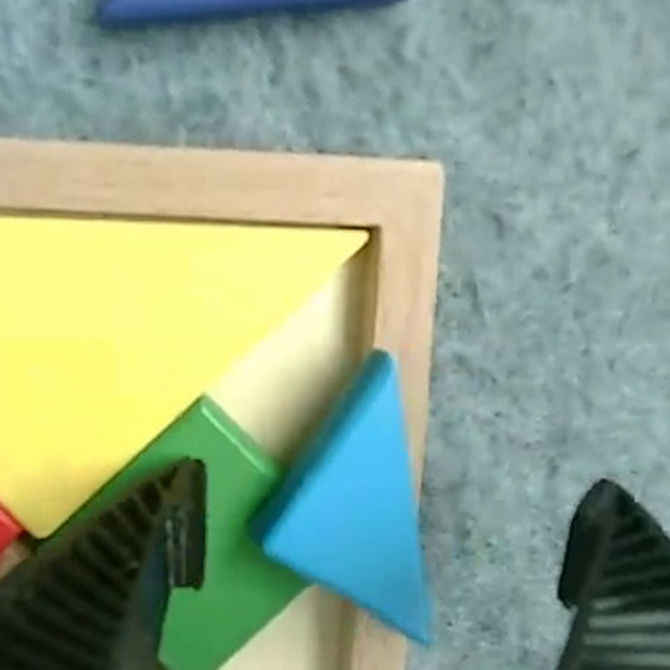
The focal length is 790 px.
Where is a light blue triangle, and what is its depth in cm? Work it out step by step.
Location: (354, 501)
Edge pixels: (255, 515), (415, 496)
Size in the image = √((415 − 255)² + (515 − 496)²) = 161 px
Physical size ≈ 2.5 cm
Distance from the camera = focal length × physical size / size in the image = 790 × 2.5 / 161 = 12.3 cm
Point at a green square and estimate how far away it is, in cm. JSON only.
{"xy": [213, 547], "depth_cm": 12.5}
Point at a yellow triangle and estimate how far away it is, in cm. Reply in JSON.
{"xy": [29, 335], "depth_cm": 11.6}
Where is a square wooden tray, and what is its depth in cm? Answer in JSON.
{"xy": [407, 262], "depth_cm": 12.3}
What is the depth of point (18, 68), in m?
0.120
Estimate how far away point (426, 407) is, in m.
0.128
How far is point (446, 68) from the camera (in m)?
0.128
